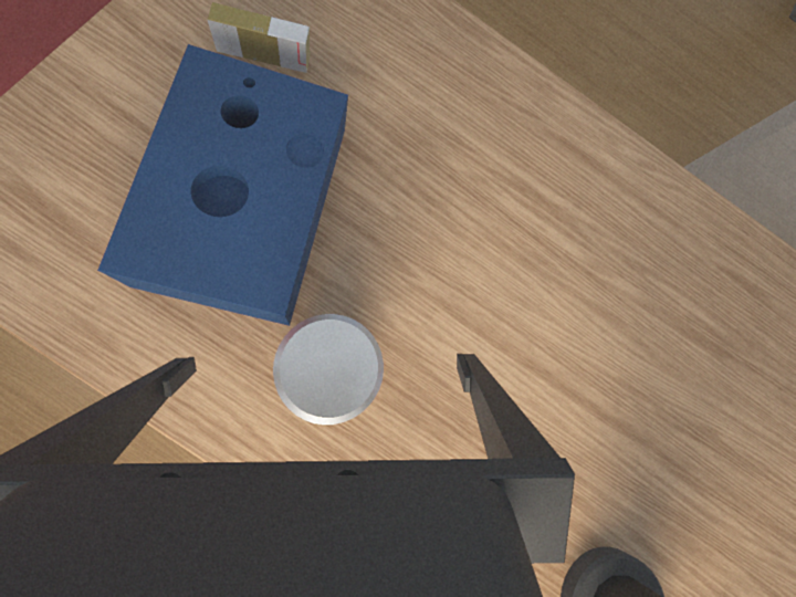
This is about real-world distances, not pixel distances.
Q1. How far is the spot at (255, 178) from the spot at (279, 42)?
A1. Around 14.8 centimetres.

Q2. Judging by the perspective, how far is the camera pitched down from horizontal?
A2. Around 75 deg.

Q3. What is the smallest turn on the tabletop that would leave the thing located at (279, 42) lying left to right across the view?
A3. Around 8 deg.

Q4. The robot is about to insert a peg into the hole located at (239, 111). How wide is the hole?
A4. Around 3.0 centimetres.

